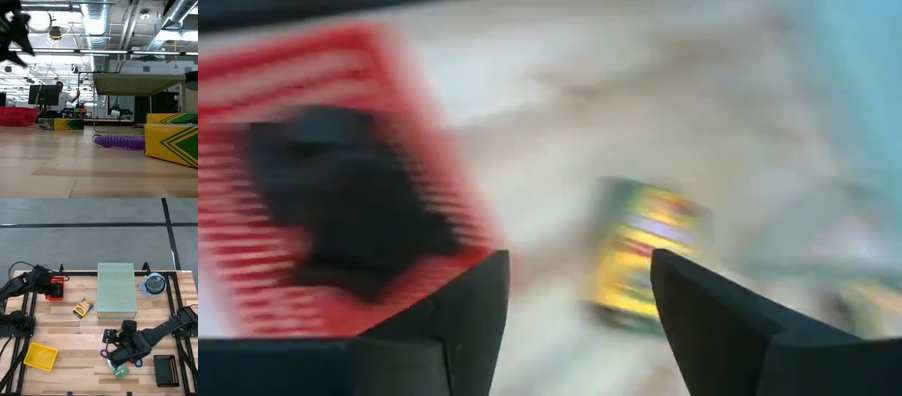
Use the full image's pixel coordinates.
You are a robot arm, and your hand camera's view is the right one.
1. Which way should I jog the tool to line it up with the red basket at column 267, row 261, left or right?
Left
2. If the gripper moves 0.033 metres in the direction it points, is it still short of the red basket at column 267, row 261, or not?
Yes
